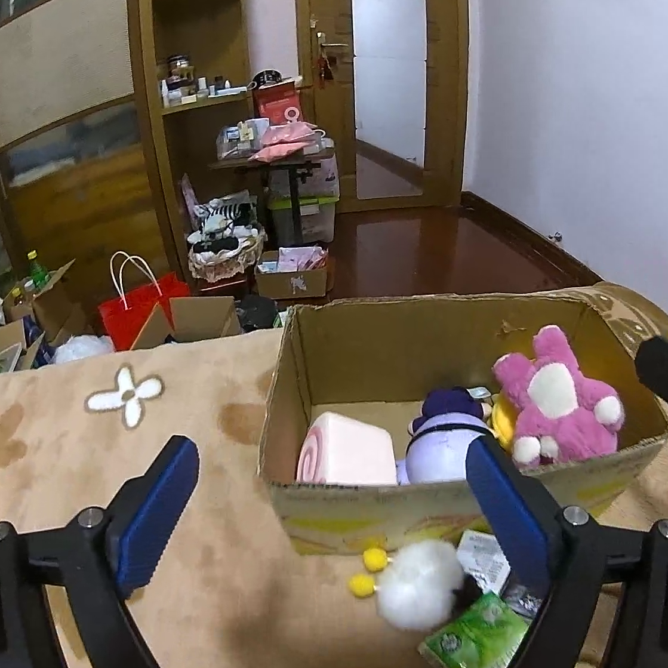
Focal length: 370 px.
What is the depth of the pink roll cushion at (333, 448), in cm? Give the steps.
Real size ≈ 6.0 cm
Endpoints: (301, 446), (393, 452)
Apparent size = √((393 - 301)² + (452 - 446)²) = 92 px
Distance from the camera = focal length × real size / apparent size = 370 × 6.0 / 92 = 24.1 cm
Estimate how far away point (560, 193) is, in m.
1.280
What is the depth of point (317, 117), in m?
1.538
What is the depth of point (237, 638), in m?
0.171
